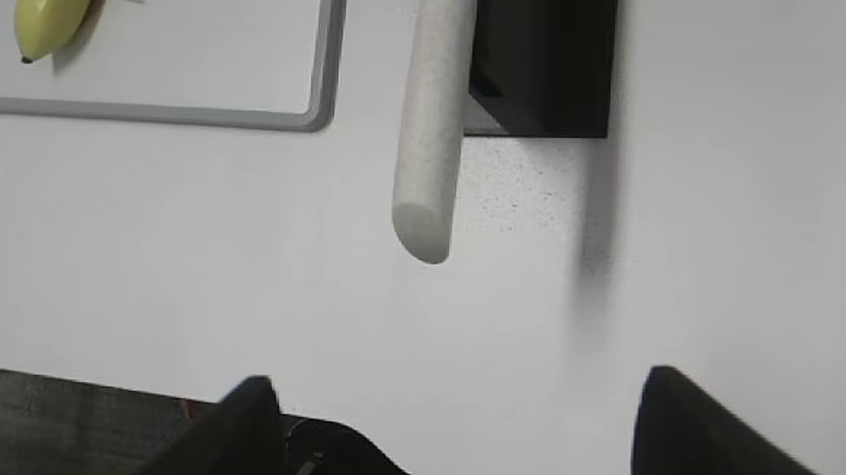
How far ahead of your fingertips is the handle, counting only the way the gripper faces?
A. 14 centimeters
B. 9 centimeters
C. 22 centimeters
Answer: A
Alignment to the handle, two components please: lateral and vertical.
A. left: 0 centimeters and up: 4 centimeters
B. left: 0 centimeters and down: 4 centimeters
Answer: A
